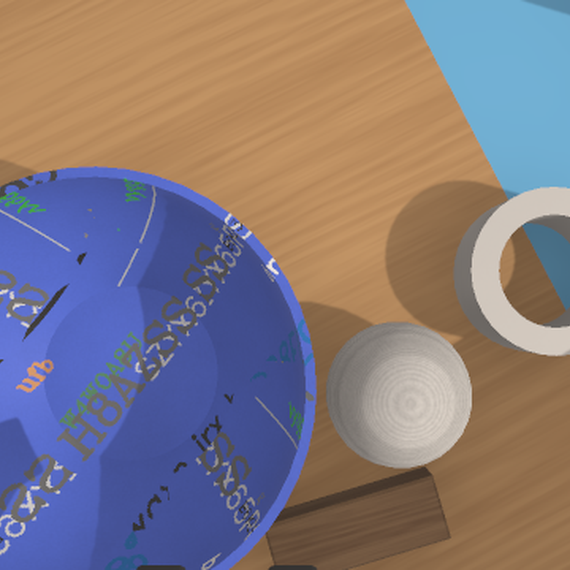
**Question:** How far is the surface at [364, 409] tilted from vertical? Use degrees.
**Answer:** 54

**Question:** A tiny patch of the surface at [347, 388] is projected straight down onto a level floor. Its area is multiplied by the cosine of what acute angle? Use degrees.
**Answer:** 53

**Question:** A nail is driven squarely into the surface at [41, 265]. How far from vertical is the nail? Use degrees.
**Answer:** 52

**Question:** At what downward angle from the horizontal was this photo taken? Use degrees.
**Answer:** 88

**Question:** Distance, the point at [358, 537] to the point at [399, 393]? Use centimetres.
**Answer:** 5

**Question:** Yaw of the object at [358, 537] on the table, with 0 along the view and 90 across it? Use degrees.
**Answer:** 71

